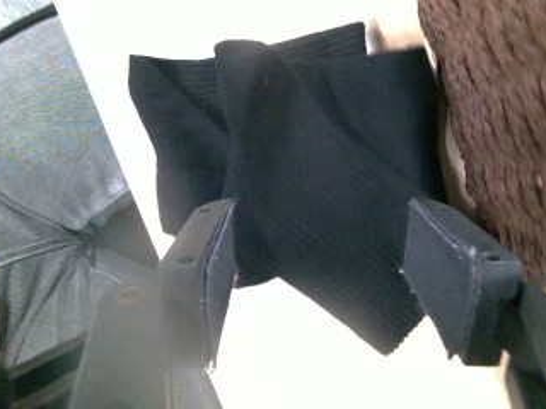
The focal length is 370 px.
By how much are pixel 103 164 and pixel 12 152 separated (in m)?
0.075

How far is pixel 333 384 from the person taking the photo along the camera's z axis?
206 millimetres

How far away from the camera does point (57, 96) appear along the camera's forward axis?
1.079 feet

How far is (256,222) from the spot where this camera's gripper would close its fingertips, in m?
0.074

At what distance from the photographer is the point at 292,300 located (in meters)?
0.207

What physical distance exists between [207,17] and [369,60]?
0.303 feet

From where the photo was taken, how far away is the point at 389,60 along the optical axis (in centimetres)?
16.8

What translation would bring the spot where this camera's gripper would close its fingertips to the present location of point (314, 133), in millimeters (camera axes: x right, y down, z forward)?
(6, -40, 61)

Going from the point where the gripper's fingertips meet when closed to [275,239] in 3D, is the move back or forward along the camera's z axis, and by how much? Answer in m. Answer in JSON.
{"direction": "forward", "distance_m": 0.070}

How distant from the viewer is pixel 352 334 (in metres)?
0.200

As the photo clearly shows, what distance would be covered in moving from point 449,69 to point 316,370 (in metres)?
0.168

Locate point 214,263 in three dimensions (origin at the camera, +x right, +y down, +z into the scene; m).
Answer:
(-0.012, 0.012, 0.079)

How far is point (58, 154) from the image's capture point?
0.347 metres

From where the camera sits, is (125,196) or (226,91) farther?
(125,196)

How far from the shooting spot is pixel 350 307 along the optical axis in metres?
0.177

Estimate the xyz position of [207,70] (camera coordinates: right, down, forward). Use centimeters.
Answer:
(-3.4, -7.0, 19.6)

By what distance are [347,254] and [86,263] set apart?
13.24 inches

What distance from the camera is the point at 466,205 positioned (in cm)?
17.8

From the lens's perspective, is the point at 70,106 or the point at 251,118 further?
the point at 70,106

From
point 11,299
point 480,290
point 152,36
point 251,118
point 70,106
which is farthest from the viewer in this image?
point 11,299

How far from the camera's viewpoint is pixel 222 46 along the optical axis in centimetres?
18.3

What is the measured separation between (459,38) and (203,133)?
0.121 m

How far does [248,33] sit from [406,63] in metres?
0.084

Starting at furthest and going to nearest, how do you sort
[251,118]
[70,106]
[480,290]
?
1. [70,106]
2. [251,118]
3. [480,290]

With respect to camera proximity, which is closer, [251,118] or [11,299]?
[251,118]

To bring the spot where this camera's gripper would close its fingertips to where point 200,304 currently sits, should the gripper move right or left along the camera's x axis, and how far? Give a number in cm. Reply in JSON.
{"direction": "left", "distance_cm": 2.7}

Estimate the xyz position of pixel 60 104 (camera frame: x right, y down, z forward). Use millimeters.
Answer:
(-185, -87, 330)
